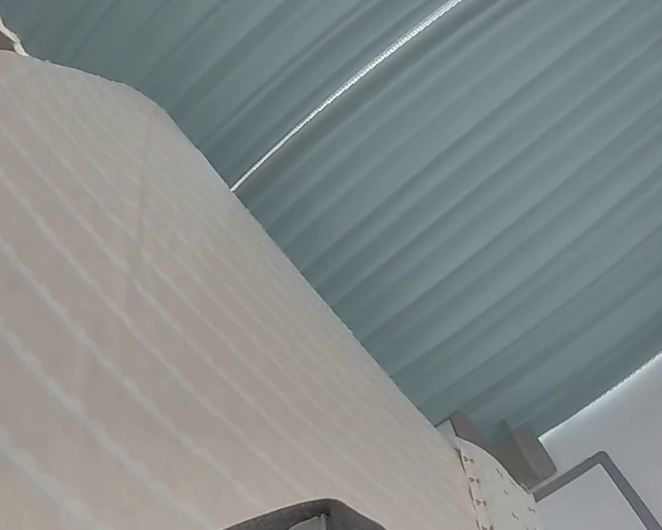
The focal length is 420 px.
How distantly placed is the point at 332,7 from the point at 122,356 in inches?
56.31

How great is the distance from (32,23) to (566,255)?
7.996 feet

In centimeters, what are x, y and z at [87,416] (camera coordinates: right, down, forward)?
(-22.6, 13.5, 33.5)

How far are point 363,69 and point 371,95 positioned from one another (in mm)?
96

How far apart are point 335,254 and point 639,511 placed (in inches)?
55.80

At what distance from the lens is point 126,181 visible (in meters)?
0.714

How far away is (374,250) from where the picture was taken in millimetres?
1570

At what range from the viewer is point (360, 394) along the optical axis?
97.7 cm

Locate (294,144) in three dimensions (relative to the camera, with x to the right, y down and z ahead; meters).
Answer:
(-0.132, -0.442, 1.512)

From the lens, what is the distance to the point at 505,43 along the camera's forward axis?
1370 millimetres

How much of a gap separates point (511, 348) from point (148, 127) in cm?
152.1

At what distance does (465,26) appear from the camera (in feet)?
4.497

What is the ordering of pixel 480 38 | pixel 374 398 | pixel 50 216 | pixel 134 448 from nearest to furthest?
pixel 134 448, pixel 50 216, pixel 374 398, pixel 480 38

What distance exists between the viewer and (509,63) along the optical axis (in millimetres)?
1385

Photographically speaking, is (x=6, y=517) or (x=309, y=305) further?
(x=309, y=305)

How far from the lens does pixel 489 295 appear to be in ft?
5.156

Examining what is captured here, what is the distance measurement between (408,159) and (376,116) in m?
0.189

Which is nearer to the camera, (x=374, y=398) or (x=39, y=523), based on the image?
(x=39, y=523)

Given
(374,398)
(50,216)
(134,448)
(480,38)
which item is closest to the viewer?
(134,448)

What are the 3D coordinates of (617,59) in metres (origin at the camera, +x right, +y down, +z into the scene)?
(1.082, -0.812, 1.331)

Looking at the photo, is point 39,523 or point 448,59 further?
point 448,59

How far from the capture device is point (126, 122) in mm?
900

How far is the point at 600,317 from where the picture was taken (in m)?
1.550
